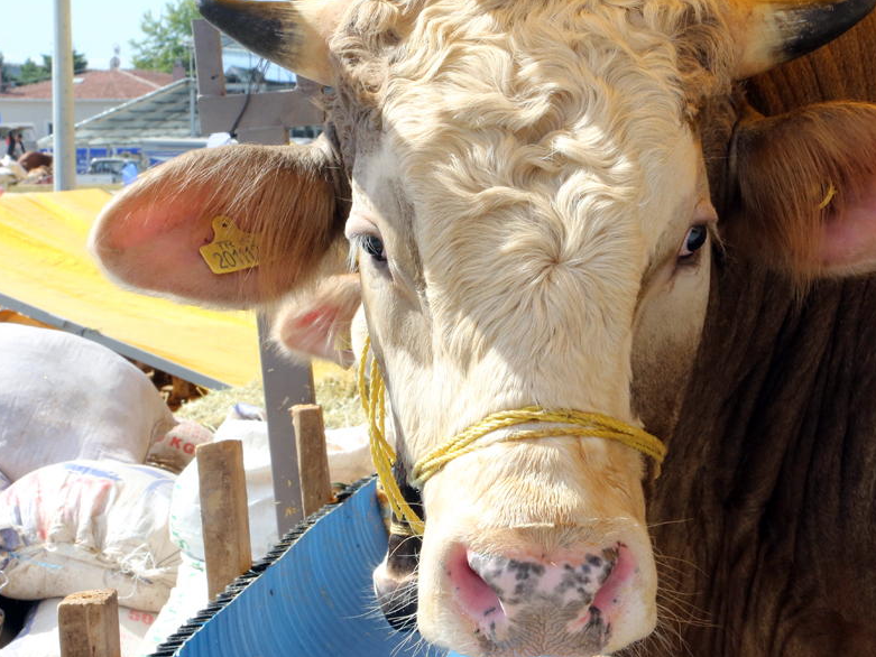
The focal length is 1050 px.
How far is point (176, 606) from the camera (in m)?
3.854
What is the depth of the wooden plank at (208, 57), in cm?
377.0
